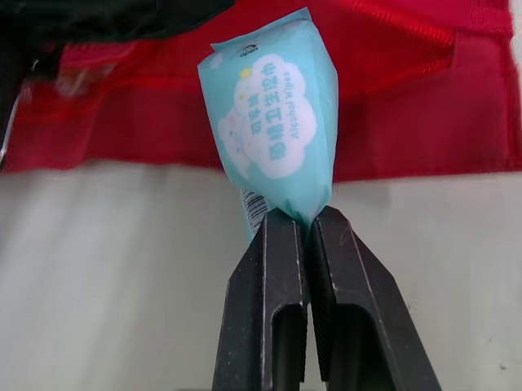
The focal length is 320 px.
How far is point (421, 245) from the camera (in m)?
0.105
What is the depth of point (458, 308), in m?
0.097
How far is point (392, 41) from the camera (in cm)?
11.3
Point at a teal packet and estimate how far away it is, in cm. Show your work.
Position in the image: (269, 81)
Edge pixels: (216, 144), (338, 107)
Size in the image = √((338 - 216)² + (144 - 107)²) = 127 px
True size ≈ 3.9 cm
Depth = focal length · true size / size in the image = 320 · 3.9 / 127 = 9.8 cm
